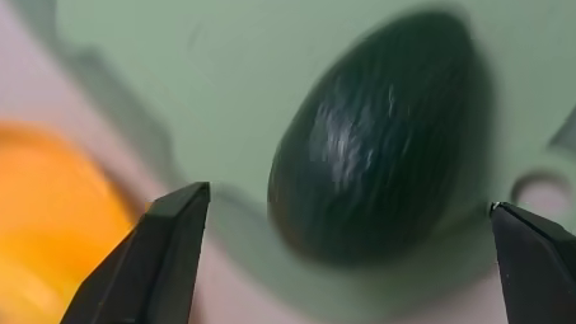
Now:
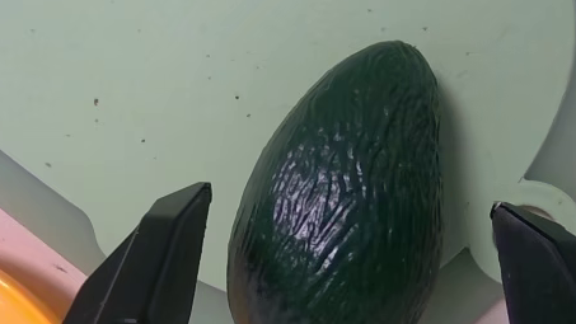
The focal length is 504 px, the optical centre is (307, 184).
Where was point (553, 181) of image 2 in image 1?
[573, 152]
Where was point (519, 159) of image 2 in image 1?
[543, 128]
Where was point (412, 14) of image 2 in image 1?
out of view
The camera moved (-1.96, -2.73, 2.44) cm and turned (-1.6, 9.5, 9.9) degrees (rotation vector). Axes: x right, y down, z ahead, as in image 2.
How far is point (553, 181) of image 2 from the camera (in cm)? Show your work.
In image 1: (573, 152)
Lens distortion: small
Corrected for the turn = (573, 152) rotated by (1.6, -9.5, -9.9) degrees = (465, 105)
Disparity in x = 465 − 553 = -88 px
Pixels from centre = 465 − 307 = 158 px
Depth = (focal length × move right − pixels from centre × move ahead) / disparity = (504 × (-1.96) − 158 × 2.44) / (-88) = (-987.84 − 385.52) / (-88) = -1373.36 / (-88) = 15.6 cm
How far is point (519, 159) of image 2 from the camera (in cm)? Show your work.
In image 1: (543, 128)
Lens distortion: small
Corrected for the turn = (543, 128) rotated by (1.6, -9.5, -9.9) degrees = (436, 87)
Disparity in x = 436 − 519 = -83 px
Pixels from centre = 436 − 307 = 129 px
Depth = (focal length × move right − pixels from centre × move ahead) / disparity = (504 × (-1.96) − 129 × 2.44) / (-83) = (-987.84 − 314.76) / (-83) = -1302.6 / (-83) = 15.7 cm
